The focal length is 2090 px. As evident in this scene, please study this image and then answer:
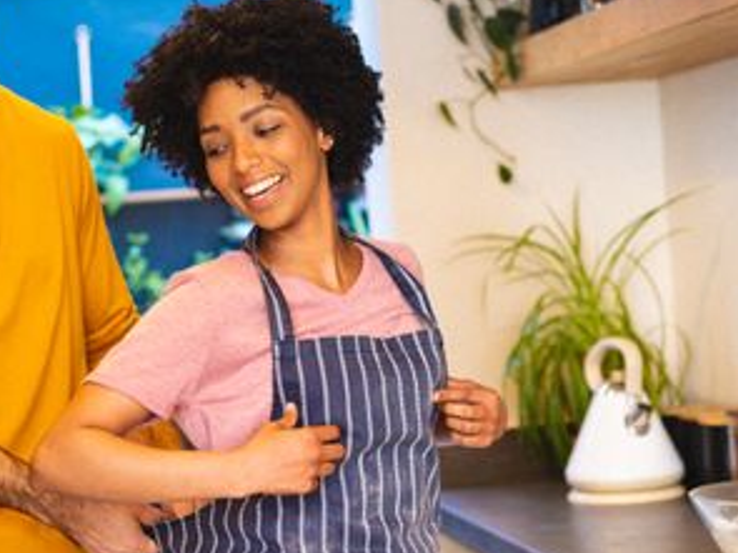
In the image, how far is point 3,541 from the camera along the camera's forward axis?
2464mm

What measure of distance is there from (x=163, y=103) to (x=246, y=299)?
25 centimetres

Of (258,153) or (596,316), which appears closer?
(258,153)

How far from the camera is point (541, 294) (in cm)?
393

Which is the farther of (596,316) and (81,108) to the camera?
(81,108)

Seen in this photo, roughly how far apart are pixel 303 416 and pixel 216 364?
111 mm

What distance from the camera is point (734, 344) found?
3.72 meters

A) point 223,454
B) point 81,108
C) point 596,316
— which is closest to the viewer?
point 223,454

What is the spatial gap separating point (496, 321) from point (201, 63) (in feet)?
5.66

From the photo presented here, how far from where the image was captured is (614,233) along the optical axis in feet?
13.0

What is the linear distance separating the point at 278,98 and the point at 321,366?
30 centimetres

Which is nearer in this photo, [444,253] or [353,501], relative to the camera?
[353,501]

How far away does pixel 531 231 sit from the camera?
3.91m

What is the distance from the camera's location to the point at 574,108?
3944mm

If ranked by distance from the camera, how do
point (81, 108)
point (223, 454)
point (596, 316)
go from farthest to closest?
point (81, 108) > point (596, 316) > point (223, 454)

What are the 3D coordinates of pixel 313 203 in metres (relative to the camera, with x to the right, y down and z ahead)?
(-0.06, -0.08, 2.30)

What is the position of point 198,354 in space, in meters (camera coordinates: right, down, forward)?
(-0.18, 0.08, 2.20)

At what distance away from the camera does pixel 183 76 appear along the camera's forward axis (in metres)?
2.29

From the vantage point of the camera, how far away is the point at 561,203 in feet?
12.9

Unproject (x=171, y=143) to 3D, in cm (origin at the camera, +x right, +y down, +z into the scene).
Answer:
(-23, -15, 237)

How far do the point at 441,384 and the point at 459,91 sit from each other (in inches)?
64.0

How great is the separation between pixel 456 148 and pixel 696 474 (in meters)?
0.77

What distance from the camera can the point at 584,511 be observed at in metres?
3.39
